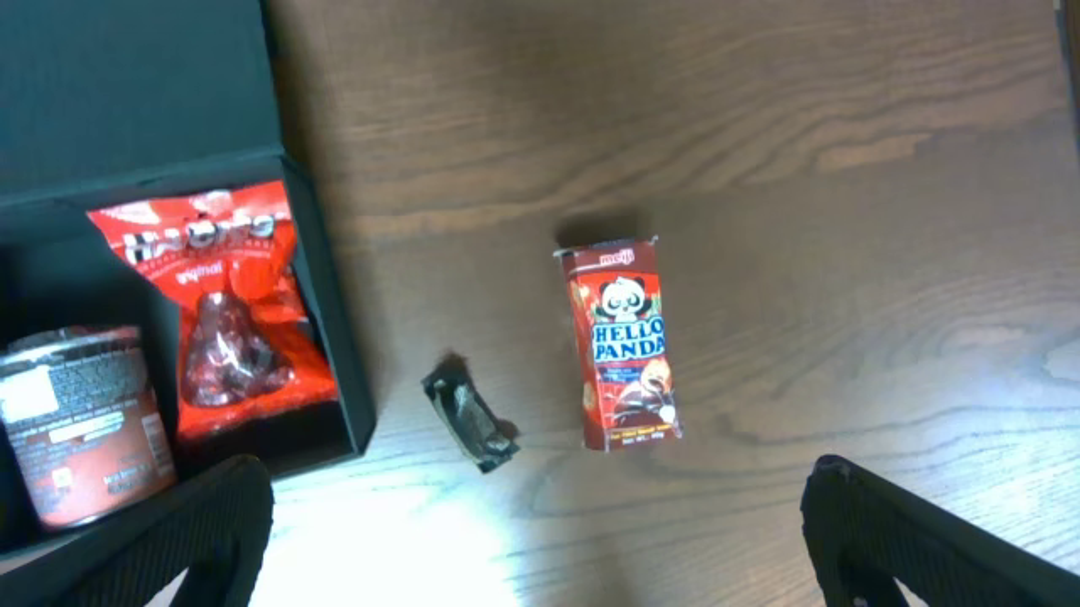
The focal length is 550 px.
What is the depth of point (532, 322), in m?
0.415
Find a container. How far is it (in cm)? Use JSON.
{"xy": [120, 86], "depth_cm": 30.9}
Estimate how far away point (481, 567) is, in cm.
41.0
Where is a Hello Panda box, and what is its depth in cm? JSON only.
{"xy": [620, 346], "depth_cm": 37.9}
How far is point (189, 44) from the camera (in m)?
0.322
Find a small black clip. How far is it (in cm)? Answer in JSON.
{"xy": [469, 417], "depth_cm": 39.0}
